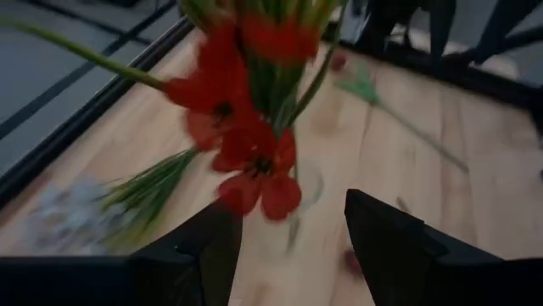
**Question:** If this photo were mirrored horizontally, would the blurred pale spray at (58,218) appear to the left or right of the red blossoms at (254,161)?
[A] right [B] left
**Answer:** [A] right

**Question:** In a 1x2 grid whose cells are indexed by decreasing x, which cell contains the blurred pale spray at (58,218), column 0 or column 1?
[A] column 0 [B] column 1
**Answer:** [B] column 1

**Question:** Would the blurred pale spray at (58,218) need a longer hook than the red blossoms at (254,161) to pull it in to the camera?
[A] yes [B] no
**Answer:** [A] yes

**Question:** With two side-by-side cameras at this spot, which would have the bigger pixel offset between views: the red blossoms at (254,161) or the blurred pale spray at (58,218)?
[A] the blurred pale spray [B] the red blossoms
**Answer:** [B] the red blossoms

